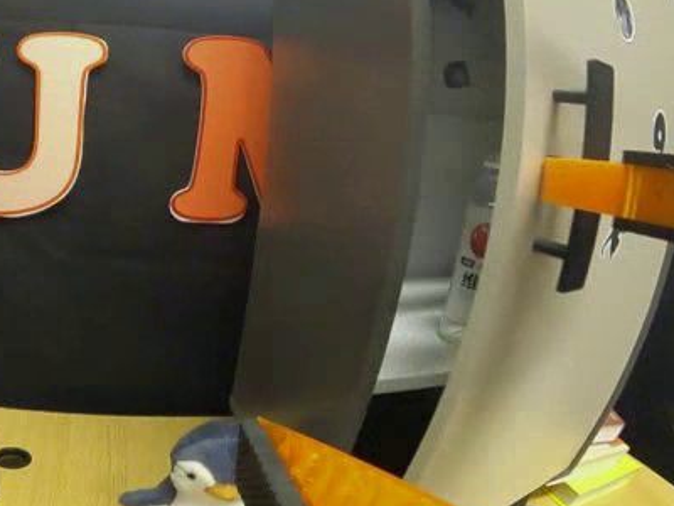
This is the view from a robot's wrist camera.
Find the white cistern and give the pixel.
not found
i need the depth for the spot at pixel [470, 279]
20.3 inches
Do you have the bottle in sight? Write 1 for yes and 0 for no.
1
